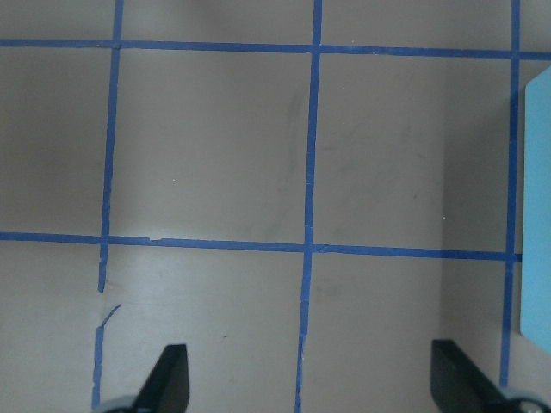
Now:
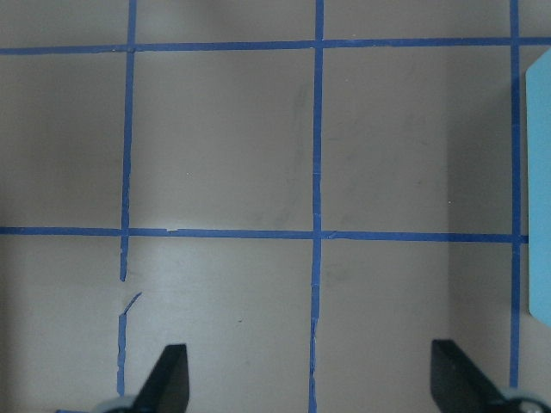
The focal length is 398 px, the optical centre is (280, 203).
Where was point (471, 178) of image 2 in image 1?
[467, 194]
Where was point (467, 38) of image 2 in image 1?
[467, 50]
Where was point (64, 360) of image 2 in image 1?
[35, 375]
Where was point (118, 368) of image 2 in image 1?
[93, 384]
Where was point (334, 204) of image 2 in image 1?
[326, 216]
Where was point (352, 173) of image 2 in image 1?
[346, 185]
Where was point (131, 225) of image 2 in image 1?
[111, 233]
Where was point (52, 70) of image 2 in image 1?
[29, 64]
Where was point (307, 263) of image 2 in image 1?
[297, 277]
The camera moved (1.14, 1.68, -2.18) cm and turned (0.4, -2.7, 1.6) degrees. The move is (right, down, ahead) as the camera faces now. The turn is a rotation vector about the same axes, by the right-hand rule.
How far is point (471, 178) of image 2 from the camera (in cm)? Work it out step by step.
Same point in image 1: (467, 194)
Lens distortion: small
Corrected for the turn = (467, 194) rotated by (-0.4, 2.7, -1.6) degrees = (490, 191)
Shift in x = 490 - 471 = 19 px
Pixels from centre = 490 - 280 = 210 px
Depth = (focal length × move right - pixels from centre × move ahead) / shift = (398 × 1.14 - 210 × (-2.18)) / 19 = (453.72 - (-457.8)) / 19 = 911.52 / 19 = 48.0 cm
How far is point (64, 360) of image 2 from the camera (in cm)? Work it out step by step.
Same point in image 1: (35, 375)
Lens distortion: small
Corrected for the turn = (35, 375) rotated by (-0.4, 2.7, -1.6) degrees = (64, 380)
Shift in y = 380 - 360 = 20 px
Pixels from centre = 380 - 203 = 177 px
Depth = (focal length × move down - pixels from centre × move ahead) / shift = (398 × 1.68 - 177 × (-2.18)) / 20 = (668.64 - (-385.86)) / 20 = 1054.5 / 20 = 52.7 cm
